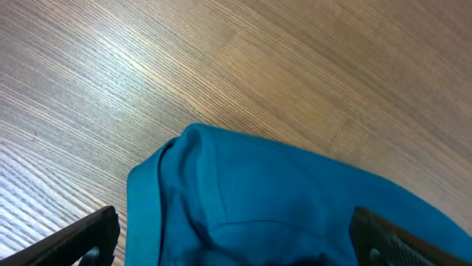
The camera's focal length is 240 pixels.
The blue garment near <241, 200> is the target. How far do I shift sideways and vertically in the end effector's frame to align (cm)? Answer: Right by 0.6 centimeters / down by 9.8 centimeters.
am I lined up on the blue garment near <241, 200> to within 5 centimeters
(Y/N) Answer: N.
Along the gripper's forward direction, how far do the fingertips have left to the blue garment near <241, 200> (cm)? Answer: 12.0 centimeters.
